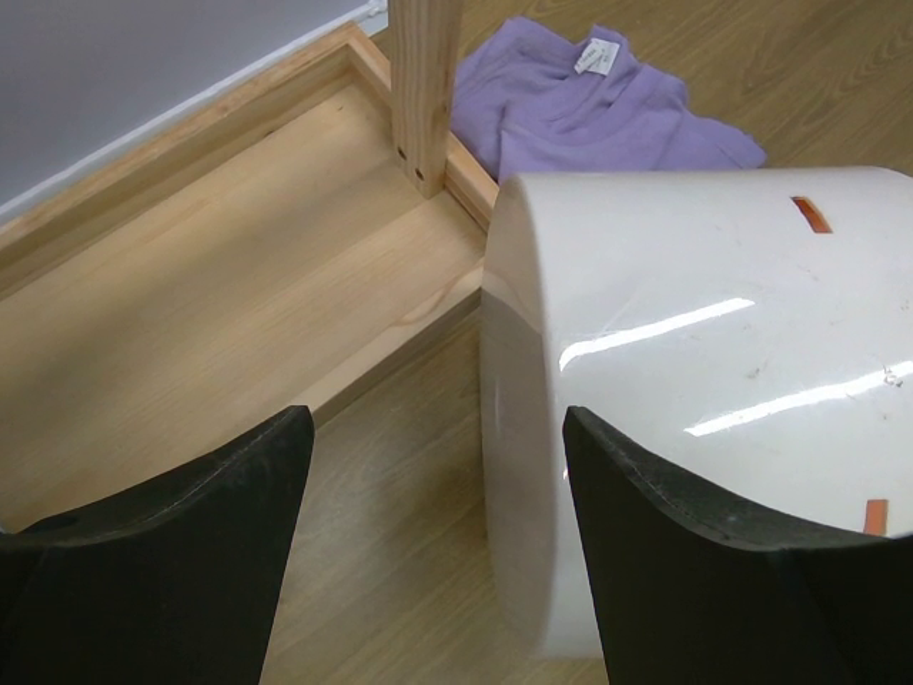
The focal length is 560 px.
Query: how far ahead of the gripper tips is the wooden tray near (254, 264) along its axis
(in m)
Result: 0.248
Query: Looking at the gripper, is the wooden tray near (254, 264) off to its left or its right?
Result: left
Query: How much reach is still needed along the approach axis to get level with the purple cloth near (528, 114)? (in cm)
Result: 35.2
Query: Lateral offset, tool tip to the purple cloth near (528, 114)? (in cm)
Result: 6.2 to the right
